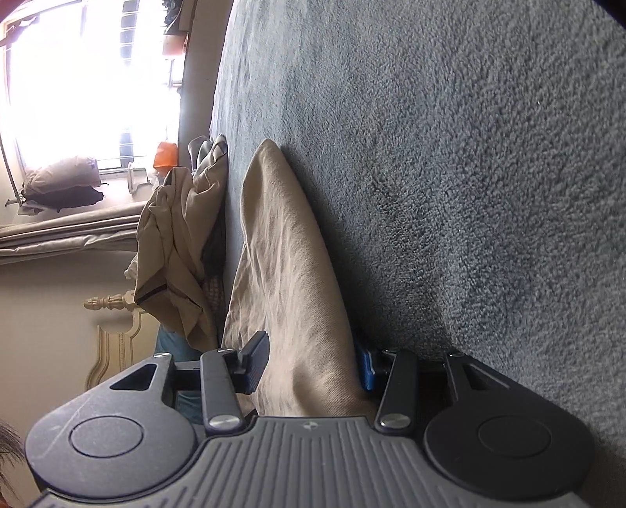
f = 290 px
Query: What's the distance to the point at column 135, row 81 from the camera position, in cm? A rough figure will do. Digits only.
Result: 153
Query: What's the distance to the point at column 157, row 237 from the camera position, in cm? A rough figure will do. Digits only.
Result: 57
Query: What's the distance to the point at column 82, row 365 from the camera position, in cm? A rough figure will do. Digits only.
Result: 123
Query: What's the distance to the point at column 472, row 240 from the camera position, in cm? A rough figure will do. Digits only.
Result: 9
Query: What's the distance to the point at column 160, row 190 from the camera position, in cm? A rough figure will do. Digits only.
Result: 56
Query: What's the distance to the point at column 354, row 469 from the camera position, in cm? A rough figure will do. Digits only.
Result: 4
